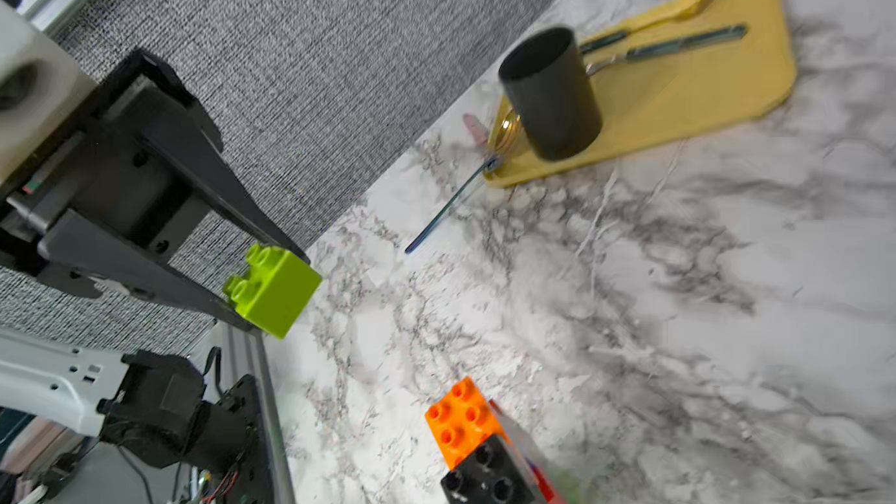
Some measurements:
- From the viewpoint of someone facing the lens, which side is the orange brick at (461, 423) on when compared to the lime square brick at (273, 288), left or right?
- left
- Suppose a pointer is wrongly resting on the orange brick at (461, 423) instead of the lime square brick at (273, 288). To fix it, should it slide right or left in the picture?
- left
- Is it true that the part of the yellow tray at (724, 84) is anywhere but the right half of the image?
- no
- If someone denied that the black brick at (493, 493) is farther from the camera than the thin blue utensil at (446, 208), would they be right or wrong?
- right
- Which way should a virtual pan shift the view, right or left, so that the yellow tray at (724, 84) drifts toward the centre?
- right
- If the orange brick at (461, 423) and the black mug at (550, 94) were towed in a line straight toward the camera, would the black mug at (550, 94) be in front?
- no
